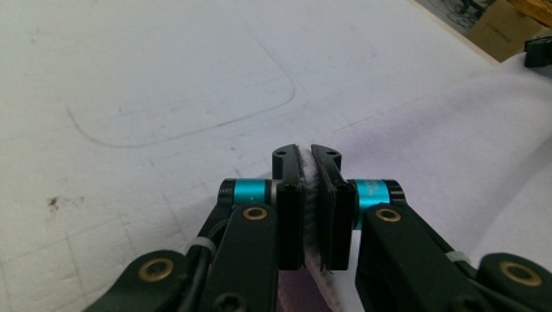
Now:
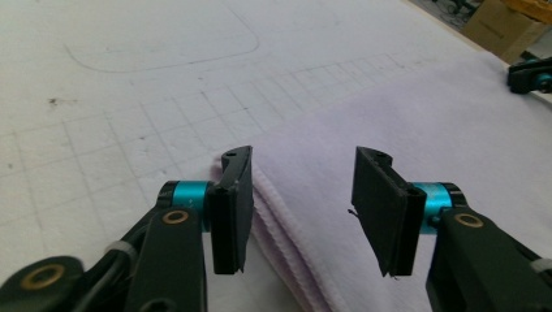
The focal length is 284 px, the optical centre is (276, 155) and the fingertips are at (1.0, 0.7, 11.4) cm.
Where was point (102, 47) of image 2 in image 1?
[113, 108]
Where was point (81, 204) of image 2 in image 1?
out of view
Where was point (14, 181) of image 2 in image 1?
out of view
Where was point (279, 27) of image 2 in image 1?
[314, 65]
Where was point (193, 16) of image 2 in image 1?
[218, 53]
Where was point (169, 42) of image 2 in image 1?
[193, 94]
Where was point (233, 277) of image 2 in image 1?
out of view
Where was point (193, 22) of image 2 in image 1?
[218, 63]
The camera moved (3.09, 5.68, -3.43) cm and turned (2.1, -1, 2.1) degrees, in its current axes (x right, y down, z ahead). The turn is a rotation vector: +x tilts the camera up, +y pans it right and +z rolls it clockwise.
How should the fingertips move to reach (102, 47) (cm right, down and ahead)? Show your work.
In image 1: (113, 108)
Lens distortion: small
Corrected for the turn = (113, 108) rotated by (-2.1, 1, -2.1) degrees = (119, 125)
Disparity in y = 125 − 47 = 78 px
Pixels from centre = 125 − 155 = -30 px
Depth = (focal length × move down − pixels from centre × move ahead) ÷ disparity = (284 × 5.68 − (-30) × (-3.43)) ÷ 78 = (1613.12 − 102.9) ÷ 78 = 1510.22 ÷ 78 = 19.4 cm
Right of the camera ≈ -12.0 cm
Down from the camera ≈ -7.5 cm
From the fingertips = (right, down, depth) − fingertips = (-12.0, -7.5, 19.4) − (1.0, 0.7, 11.4) = (-13.0, -8.2, 8.0) cm
Between the fingers? no
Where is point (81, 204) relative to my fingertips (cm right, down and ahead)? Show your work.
In image 1: out of view, so can't triangulate
Depth ≈ 12.2 cm
Right of the camera = (x − centre x) × depth ÷ focal length = (81 − 276) × 12.2 ÷ 284 = -8.4 cm
Down from the camera = (y − centre y) × depth ÷ focal length = (204 − 155) × 12.2 ÷ 284 = 2.1 cm
From the fingertips = (right, down, depth) − fingertips = (-8.4, 2.1, 12.2) − (1.0, 0.7, 11.4) = (-9.4, 1.4, 0.8) cm
Between the fingers? no
